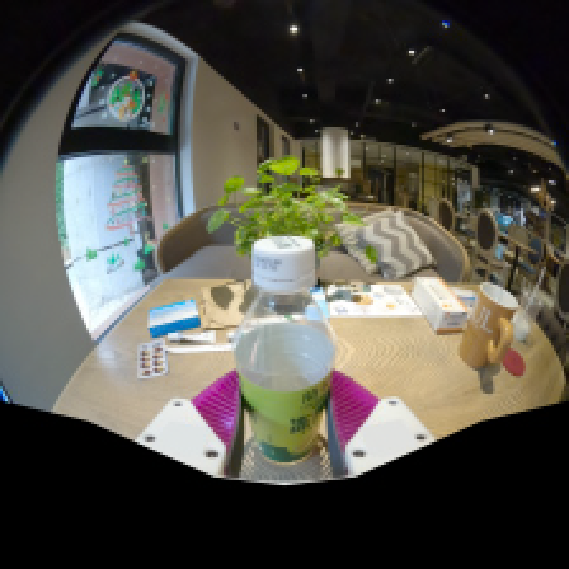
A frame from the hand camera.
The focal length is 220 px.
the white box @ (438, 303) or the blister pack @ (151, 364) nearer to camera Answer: Going with the blister pack.
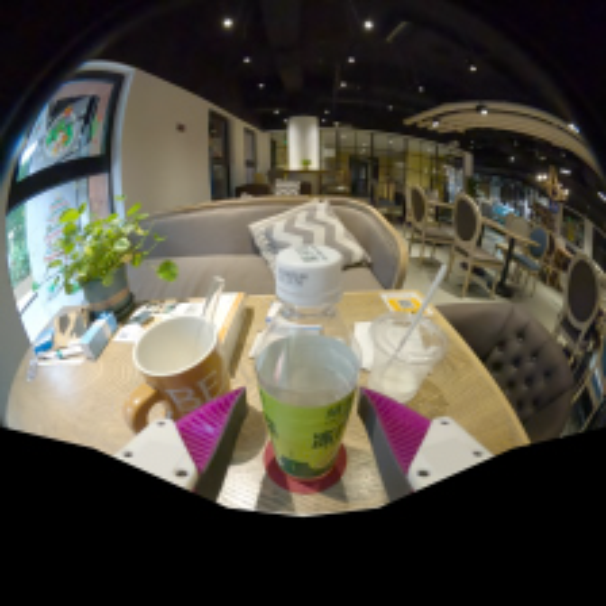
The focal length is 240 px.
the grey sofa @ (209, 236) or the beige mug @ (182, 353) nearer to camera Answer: Going with the beige mug.
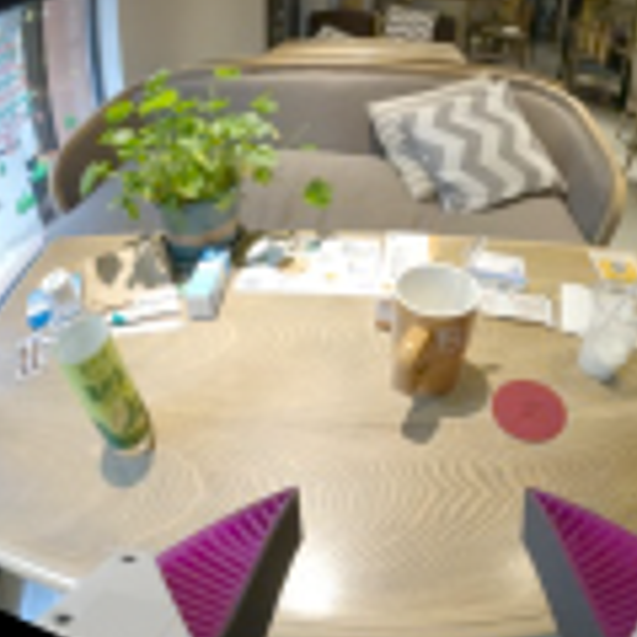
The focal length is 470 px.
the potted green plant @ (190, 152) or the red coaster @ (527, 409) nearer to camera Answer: Going with the red coaster.
